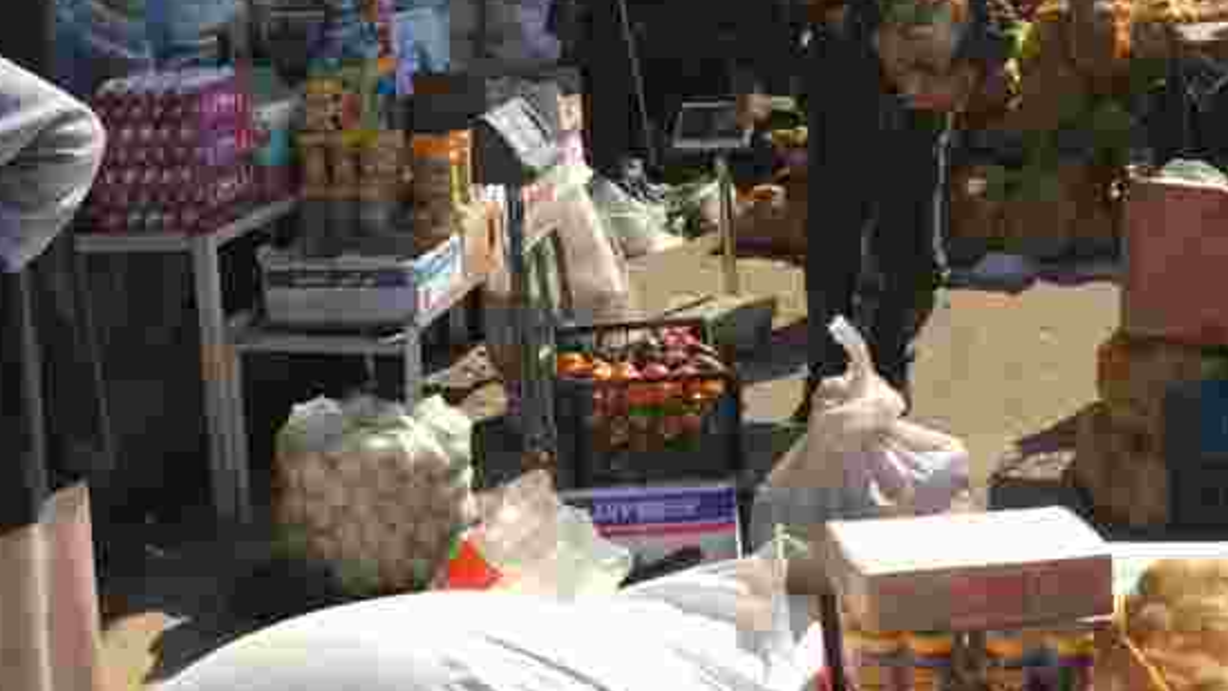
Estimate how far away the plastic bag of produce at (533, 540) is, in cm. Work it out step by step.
Edges: (453, 553), (633, 563)
Real size ≈ 32.2 cm
Apparent size = √((633 − 453)² + (563 − 553)²) = 180 px
Focal length ≈ 2070 px
Depth = focal length × real size ÷ apparent size = 2070 × 32.2 ÷ 180 = 370.3 cm
